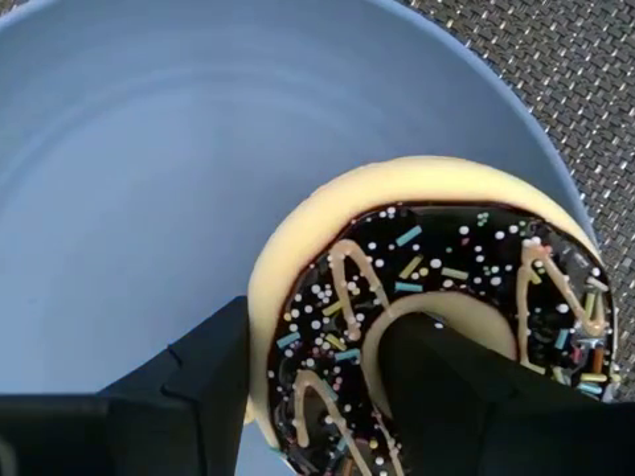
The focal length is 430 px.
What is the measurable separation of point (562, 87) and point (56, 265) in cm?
14.4

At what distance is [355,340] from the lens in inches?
3.31

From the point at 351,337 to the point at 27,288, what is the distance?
0.086 m

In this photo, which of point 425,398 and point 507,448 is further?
point 425,398

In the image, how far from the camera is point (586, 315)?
8.5cm

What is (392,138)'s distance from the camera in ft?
0.373

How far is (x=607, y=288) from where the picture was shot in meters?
0.086

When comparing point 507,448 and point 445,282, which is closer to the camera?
point 507,448

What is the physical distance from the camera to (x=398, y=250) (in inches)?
3.25

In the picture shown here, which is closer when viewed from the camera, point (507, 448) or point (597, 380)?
point (507, 448)

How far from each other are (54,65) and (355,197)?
75 mm

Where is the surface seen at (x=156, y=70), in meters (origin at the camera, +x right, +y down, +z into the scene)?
(-0.039, -0.041, 0.102)

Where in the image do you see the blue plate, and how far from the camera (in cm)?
[117,198], 10.8 cm

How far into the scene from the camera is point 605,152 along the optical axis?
0.124m

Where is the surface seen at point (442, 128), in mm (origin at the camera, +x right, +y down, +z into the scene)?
(32, -28, 114)

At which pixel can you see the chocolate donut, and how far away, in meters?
(434, 245), 0.083 meters

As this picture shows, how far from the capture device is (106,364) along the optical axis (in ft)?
0.360

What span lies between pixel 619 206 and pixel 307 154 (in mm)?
88

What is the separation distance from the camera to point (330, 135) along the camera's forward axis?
112mm
